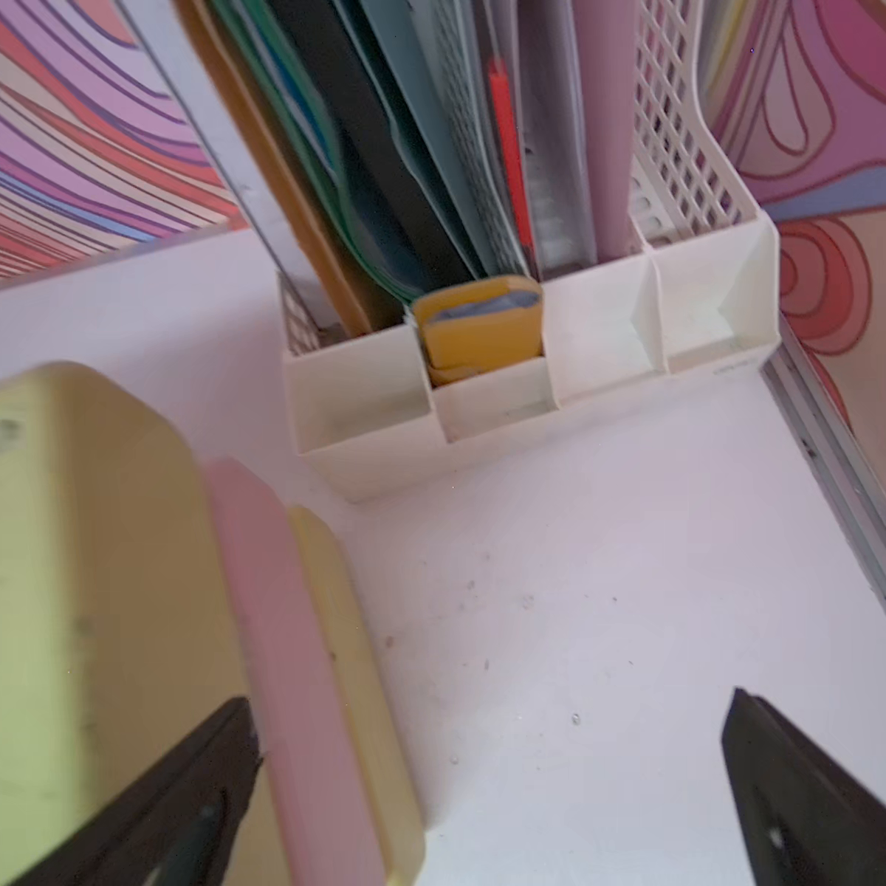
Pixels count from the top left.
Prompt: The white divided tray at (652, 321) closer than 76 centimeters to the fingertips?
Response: yes

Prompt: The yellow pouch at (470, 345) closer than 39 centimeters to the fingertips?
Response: yes

